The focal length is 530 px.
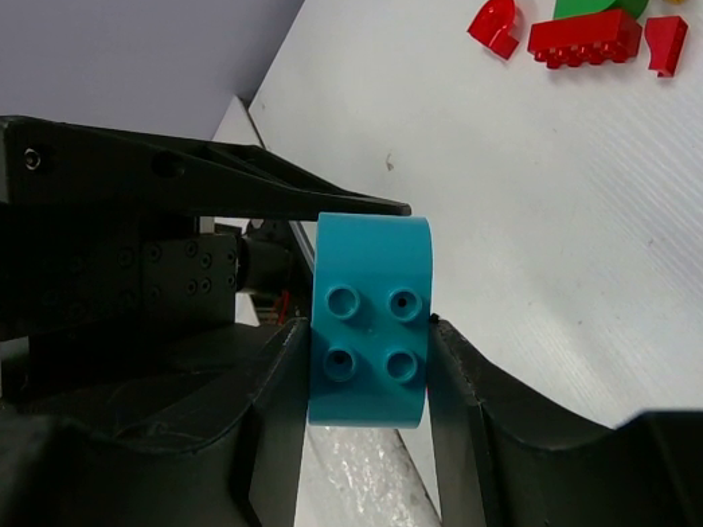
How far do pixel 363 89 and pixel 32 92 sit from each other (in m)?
0.414

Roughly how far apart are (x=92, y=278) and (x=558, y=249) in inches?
11.75

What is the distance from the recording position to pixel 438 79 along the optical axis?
1.515 feet

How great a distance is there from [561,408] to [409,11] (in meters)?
0.494

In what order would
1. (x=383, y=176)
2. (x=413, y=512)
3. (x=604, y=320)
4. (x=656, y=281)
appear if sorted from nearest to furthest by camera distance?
(x=656, y=281), (x=604, y=320), (x=413, y=512), (x=383, y=176)

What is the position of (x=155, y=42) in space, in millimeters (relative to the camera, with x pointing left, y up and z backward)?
(244, 275, -656)

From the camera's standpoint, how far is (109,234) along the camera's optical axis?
17.0 centimetres

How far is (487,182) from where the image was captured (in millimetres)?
413

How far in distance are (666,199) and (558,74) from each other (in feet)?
0.400

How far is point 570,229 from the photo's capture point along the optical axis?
0.357 m

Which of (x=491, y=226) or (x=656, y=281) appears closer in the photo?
(x=656, y=281)

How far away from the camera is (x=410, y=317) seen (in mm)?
136

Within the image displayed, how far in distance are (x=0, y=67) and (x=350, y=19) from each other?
0.405 metres

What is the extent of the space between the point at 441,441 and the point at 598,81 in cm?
32.4

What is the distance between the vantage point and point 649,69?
0.311 m

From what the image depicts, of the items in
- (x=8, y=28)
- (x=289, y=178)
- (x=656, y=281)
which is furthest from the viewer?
(x=8, y=28)

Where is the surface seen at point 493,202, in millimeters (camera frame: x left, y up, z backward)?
(-111, 47, -407)

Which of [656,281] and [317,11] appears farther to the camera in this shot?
[317,11]

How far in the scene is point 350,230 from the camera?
140mm

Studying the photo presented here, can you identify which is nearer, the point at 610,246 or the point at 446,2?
the point at 610,246

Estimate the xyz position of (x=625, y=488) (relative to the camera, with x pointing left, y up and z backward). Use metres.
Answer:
(-0.019, -0.016, -0.036)

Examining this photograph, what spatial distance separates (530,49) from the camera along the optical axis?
35.7 cm

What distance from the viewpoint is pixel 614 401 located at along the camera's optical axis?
32.5cm
